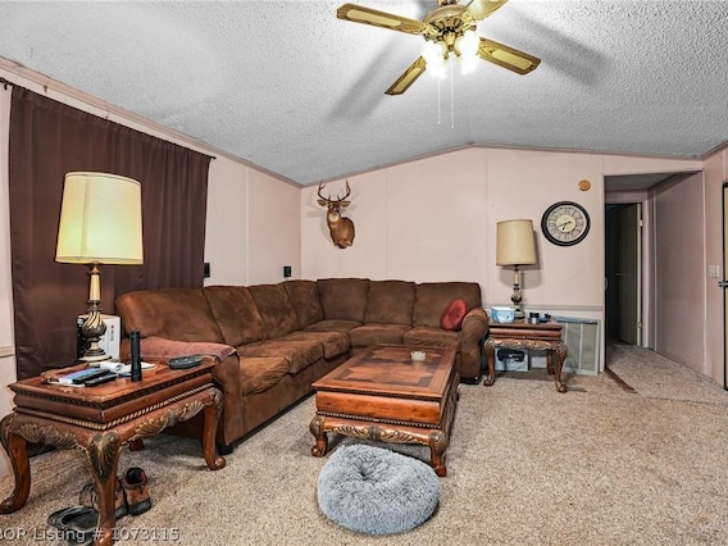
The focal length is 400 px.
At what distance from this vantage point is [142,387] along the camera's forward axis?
5.39 ft

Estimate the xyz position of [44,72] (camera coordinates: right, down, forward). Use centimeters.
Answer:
(-175, -110, 217)

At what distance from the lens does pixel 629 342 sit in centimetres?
551

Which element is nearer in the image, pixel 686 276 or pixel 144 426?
pixel 144 426

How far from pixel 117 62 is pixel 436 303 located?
10.8 ft

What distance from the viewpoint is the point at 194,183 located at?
3.27 m

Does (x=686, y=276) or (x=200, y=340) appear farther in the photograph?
(x=686, y=276)

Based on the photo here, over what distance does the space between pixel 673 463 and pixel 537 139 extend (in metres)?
2.96

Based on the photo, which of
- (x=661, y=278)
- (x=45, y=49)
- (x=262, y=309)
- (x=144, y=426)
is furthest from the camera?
(x=661, y=278)

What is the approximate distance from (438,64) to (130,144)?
2.13 meters

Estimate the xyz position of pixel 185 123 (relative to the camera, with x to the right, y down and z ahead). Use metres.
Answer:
(-1.35, -1.13, 2.99)

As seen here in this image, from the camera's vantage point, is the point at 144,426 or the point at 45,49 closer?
the point at 144,426

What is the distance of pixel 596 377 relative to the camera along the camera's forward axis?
12.7ft

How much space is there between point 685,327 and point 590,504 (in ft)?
11.4

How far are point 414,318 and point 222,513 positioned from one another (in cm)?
285

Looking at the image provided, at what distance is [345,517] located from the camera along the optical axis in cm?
158

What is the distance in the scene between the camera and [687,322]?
416cm

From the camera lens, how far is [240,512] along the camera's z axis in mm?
1721

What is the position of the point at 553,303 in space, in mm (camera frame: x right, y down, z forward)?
(2017, 320, 4260)

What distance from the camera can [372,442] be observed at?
8.00 feet

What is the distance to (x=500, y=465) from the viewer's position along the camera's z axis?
2.11m

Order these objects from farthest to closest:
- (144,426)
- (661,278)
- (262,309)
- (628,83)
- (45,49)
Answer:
(661,278) > (262,309) > (628,83) > (45,49) > (144,426)

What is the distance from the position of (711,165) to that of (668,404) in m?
2.27
